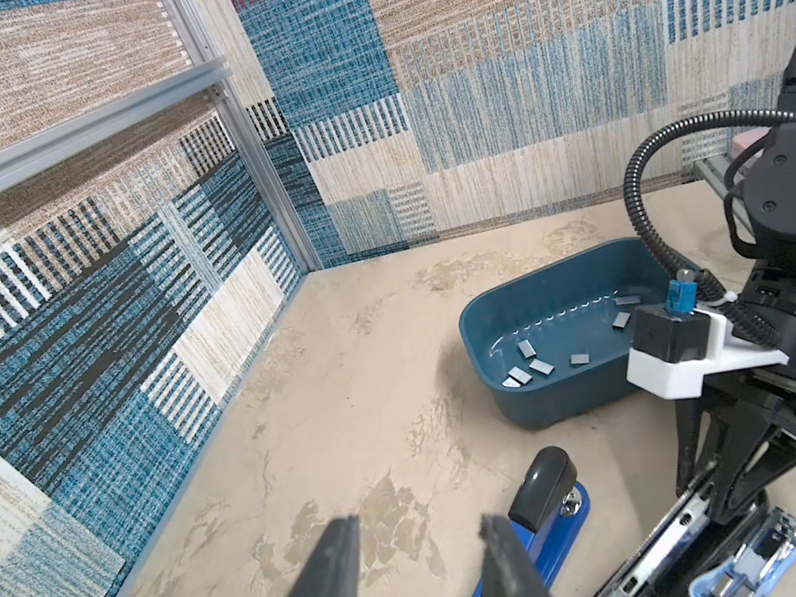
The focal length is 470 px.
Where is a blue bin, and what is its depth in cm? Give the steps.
Position in the image: (556, 309)
Edge pixels: (547, 266), (604, 403)
Span in the image = √((604 - 547)² + (403 - 266)²) = 148 px
True span ≈ 16.9 cm
Depth = focal length · true span / span in the image = 470 · 16.9 / 148 = 53.7 cm
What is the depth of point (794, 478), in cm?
35.3
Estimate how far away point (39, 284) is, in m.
0.51
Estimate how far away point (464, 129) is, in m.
0.80
